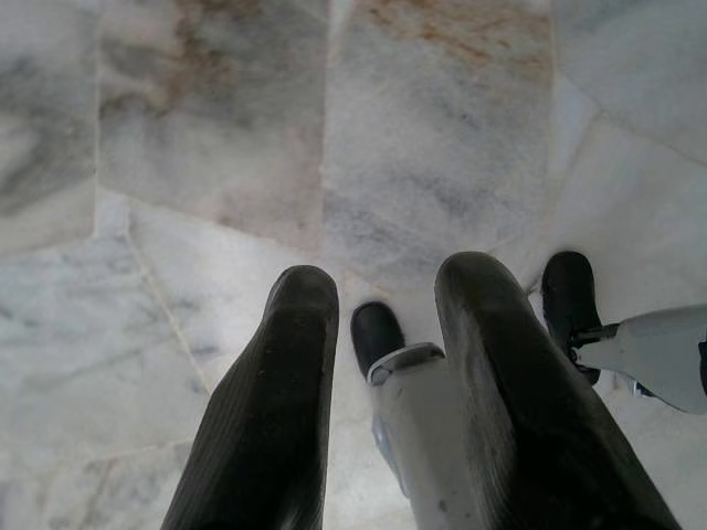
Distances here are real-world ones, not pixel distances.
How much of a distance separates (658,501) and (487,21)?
686 mm

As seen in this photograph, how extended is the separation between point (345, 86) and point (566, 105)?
1.031 ft

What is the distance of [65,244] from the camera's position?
0.640m

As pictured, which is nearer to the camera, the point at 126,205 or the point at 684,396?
the point at 684,396

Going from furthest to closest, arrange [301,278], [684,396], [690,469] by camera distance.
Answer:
[690,469] > [684,396] > [301,278]

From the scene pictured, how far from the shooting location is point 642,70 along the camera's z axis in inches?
24.97

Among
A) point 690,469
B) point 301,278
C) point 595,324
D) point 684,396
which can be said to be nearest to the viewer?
point 301,278

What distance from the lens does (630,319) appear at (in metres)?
0.477

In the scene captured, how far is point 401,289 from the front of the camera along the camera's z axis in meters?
0.646

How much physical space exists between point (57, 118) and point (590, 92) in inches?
29.68

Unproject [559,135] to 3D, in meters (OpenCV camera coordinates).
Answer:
(0.288, -0.183, 0.636)

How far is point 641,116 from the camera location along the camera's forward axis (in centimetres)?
63.8

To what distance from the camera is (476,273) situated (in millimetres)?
91

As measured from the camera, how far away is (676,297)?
0.659 m

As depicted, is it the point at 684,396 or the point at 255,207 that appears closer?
the point at 684,396

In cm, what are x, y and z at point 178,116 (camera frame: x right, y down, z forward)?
(-25.1, -20.7, 62.8)

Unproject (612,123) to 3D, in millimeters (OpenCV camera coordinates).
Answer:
(365, -201, 637)

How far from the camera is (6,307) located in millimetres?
647

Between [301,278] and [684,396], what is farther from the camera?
[684,396]

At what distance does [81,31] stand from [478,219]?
614 mm

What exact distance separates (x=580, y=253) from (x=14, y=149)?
32.32 inches

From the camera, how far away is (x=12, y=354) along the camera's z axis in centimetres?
65.1

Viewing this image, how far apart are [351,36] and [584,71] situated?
33.3 centimetres
